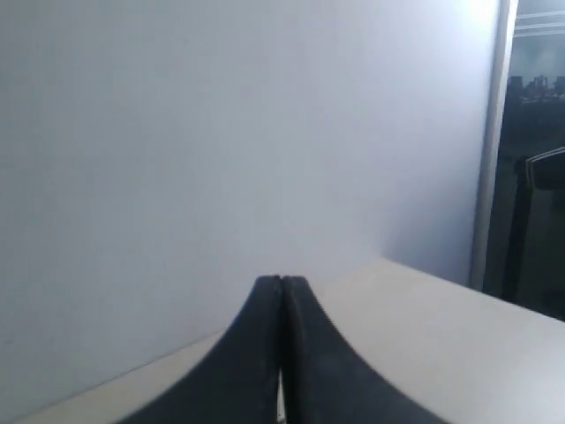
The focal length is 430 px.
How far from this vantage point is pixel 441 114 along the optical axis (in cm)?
120.5

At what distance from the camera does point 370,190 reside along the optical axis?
106.3cm

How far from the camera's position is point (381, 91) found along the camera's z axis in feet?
3.310

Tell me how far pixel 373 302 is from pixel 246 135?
1.537ft

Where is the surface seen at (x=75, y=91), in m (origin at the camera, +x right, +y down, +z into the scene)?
(-0.272, -0.135, 0.582)

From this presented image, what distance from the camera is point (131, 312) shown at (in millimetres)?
713

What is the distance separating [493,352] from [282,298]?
0.811 meters

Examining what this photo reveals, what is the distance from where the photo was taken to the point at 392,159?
3.593 feet

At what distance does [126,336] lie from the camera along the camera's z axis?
2.353ft

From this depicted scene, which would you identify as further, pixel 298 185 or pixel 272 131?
pixel 298 185

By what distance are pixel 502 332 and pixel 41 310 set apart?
2.618 feet

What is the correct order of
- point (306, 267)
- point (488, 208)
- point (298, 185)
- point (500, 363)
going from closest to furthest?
point (500, 363)
point (298, 185)
point (306, 267)
point (488, 208)

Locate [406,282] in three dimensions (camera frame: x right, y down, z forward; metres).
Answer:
(0.304, 0.216, 1.054)

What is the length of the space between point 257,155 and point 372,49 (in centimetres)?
38.0

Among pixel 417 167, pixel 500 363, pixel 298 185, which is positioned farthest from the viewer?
pixel 417 167

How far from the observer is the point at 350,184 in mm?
1007

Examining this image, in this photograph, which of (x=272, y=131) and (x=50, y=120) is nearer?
(x=50, y=120)

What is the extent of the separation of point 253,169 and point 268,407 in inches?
29.60

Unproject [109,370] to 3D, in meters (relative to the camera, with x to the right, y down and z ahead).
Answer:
(-0.277, 0.286, 0.708)

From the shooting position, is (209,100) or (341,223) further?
(341,223)

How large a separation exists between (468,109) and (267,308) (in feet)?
4.445

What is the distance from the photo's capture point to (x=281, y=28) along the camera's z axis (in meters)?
0.783

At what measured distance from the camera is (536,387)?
680 mm
